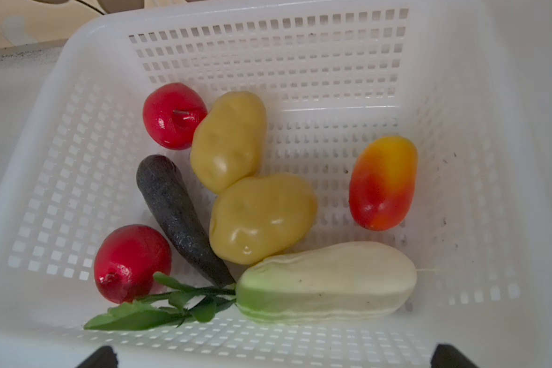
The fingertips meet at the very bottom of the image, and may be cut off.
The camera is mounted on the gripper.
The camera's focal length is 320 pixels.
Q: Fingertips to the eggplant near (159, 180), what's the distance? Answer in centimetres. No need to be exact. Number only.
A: 23
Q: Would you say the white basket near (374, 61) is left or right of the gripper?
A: right
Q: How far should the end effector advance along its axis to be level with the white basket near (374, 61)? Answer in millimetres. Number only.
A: 240
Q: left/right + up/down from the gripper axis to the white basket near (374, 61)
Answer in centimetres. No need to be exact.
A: 9 right and 5 up
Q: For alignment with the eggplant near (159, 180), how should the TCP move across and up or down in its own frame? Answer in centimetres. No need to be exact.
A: 10 left and 4 down
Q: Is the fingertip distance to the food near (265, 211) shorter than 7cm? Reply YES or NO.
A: NO.
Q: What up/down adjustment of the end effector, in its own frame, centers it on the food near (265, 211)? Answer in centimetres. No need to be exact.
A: 4 down
